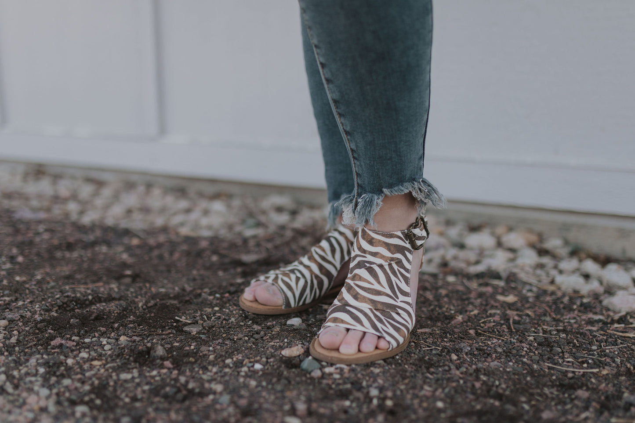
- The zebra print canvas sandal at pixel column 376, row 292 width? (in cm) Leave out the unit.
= 8.9
